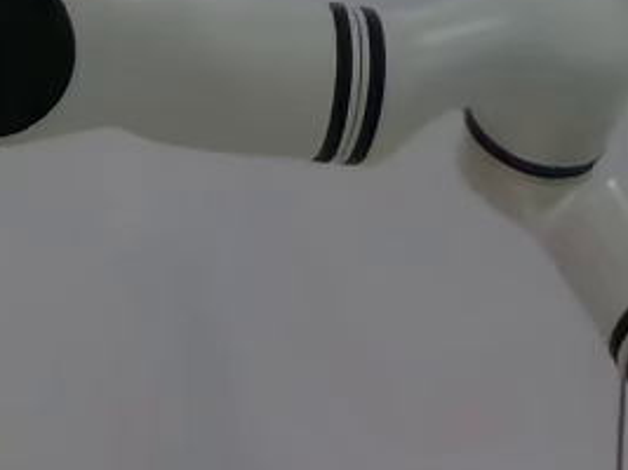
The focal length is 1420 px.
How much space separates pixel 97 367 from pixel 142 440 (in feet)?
0.164

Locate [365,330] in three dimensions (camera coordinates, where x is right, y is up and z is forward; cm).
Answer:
(3.0, -5.5, 82.5)

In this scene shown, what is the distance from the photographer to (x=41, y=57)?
1.449 ft

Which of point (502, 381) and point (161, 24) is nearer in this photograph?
point (161, 24)

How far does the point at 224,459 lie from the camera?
838 mm

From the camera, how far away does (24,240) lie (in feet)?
2.756

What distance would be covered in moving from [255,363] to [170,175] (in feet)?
0.391

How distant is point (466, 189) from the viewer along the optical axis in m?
0.813

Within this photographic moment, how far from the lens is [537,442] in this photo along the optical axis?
820 mm

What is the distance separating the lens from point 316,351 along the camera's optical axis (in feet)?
2.718

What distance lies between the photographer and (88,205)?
835mm

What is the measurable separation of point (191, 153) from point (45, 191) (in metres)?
0.087

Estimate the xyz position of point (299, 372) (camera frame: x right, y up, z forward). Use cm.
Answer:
(-0.8, -8.0, 83.0)

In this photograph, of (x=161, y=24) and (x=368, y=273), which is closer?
(x=161, y=24)

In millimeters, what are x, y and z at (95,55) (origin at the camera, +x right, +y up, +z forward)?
(-66, 55, 447)

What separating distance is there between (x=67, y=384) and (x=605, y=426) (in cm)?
31.6

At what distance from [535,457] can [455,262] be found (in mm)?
124

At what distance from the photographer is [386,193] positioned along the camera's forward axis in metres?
0.818

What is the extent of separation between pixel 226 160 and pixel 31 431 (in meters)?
0.197

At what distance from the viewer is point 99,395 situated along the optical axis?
842mm
